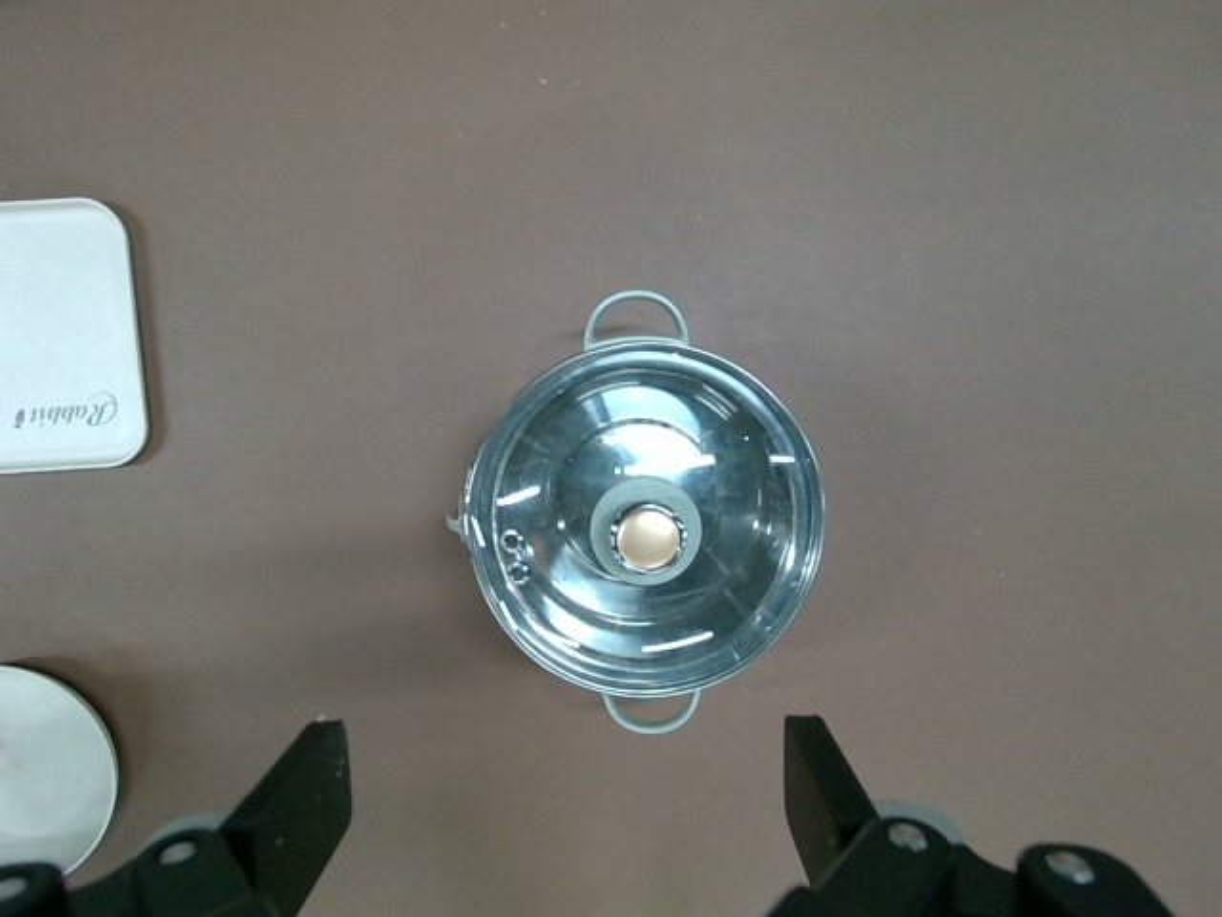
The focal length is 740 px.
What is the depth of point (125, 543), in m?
0.628
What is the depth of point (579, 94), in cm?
60.3
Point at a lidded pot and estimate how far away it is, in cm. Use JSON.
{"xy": [652, 537], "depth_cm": 44.7}
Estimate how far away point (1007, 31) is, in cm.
60.2
